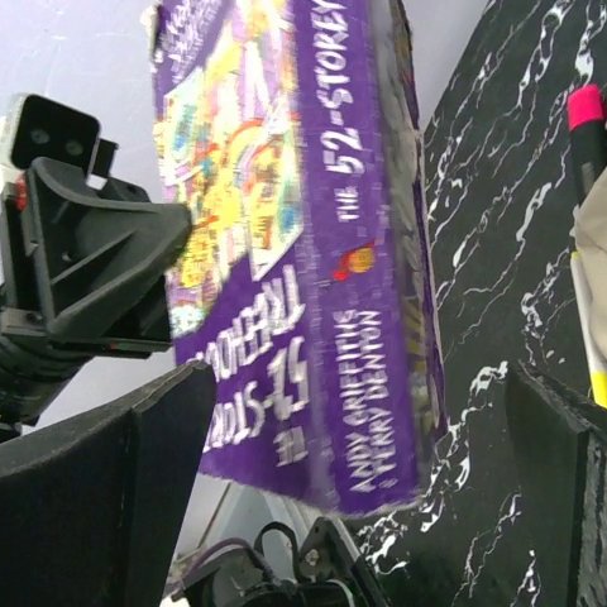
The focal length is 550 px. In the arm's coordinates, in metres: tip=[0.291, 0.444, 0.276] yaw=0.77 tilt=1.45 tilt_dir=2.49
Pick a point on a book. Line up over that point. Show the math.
Book: at (291, 254)
Spot straight below the gripper: (356, 374)
Offset right in the image ≈ 0.012 m, ignoring height (the point only appears left of the landing spot because of the viewpoint)
Offset up in the image ≈ 0.020 m
Image right, in the arm's axes = (cos(yaw), sin(yaw)) = (cos(0.77), sin(0.77)) = (0.718, 0.696)
Image up, in the arm's axes = (-sin(yaw), cos(yaw)) = (-0.696, 0.718)
Move = offset right * image right + offset up * image up = 0.012 * (0.718, 0.696) + 0.020 * (-0.696, 0.718) = (-0.005, 0.023) m
Target = tip + move = (0.291, 0.444) + (-0.005, 0.023) = (0.286, 0.467) m
Distance to move = sqrt((-0.005)^2 + 0.023^2) = 0.024 m
Lined up already (within 0.02 m)? 0.024 >= 0.02, so no
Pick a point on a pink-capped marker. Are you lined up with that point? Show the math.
Pink-capped marker: at (586, 120)
Spot straight below the gripper: (356, 374)
Offset right in the image ≈ -0.018 m, ignoring height (the point only appears right of the landing spot because of the viewpoint)
Offset up in the image ≈ 0.265 m
Image right, in the arm's axes = (cos(yaw), sin(yaw)) = (cos(0.77), sin(0.77)) = (0.718, 0.696)
Image up, in the arm's axes = (-sin(yaw), cos(yaw)) = (-0.696, 0.718)
Move = offset right * image right + offset up * image up = -0.018 * (0.718, 0.696) + 0.265 * (-0.696, 0.718) = (-0.197, 0.178) m
Target = tip + move = (0.291, 0.444) + (-0.197, 0.178) = (0.094, 0.622) m
Distance to move = sqrt((-0.197)^2 + 0.178^2) = 0.266 m
Lined up (within 0.02 m)? 0.266 >= 0.02, so no
